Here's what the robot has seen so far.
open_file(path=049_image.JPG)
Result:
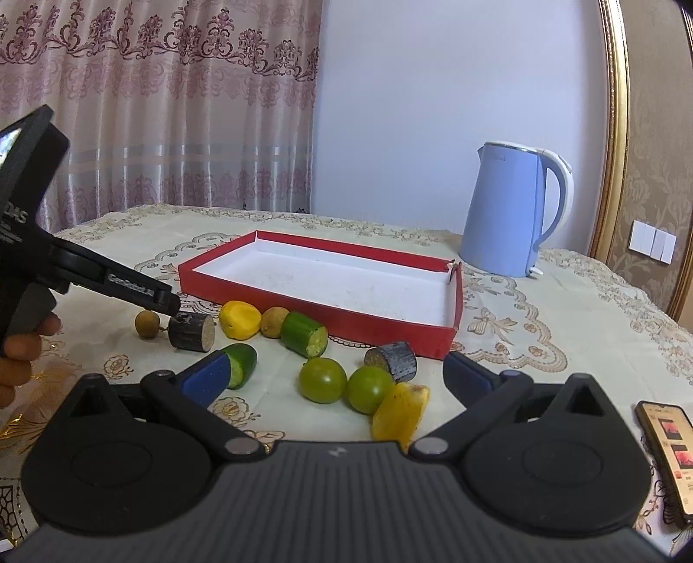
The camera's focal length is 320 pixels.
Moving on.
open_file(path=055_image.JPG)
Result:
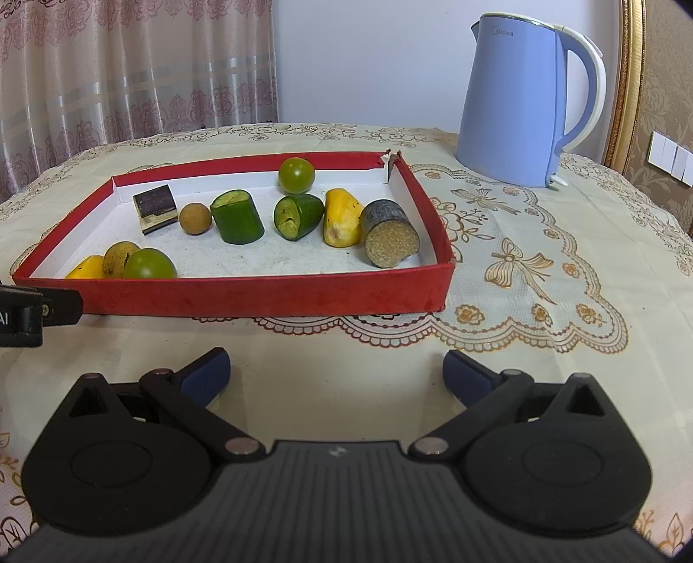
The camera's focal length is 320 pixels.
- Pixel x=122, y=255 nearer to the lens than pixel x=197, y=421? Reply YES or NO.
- NO
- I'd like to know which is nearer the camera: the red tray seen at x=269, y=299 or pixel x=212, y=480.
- pixel x=212, y=480
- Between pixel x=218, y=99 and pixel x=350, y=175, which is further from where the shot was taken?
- pixel x=218, y=99
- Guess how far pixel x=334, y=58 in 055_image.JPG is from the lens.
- 1.040 meters
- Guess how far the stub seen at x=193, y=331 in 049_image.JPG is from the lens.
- 0.253 meters
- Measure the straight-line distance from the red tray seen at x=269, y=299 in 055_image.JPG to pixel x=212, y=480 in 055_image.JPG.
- 0.126 meters
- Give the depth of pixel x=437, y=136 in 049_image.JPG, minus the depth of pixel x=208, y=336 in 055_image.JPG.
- 0.989 meters
